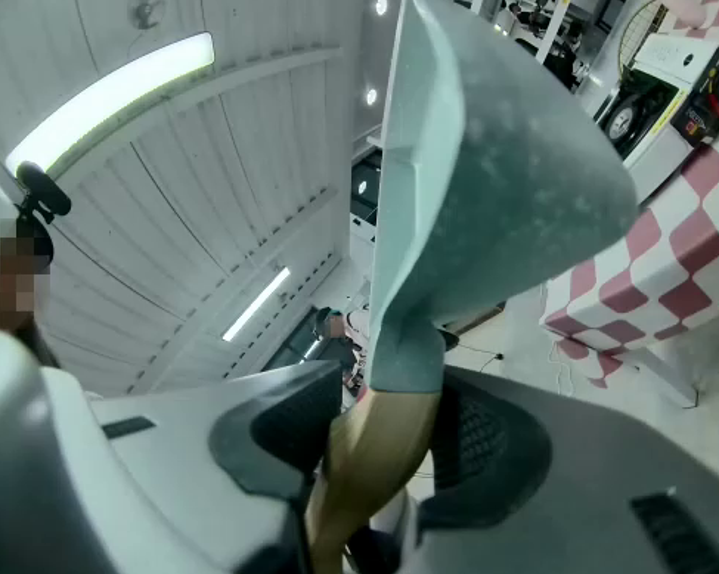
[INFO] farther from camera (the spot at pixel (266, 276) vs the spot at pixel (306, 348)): the spot at pixel (306, 348)
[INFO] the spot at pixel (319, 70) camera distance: 1.59 m
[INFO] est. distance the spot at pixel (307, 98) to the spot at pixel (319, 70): 0.31 m
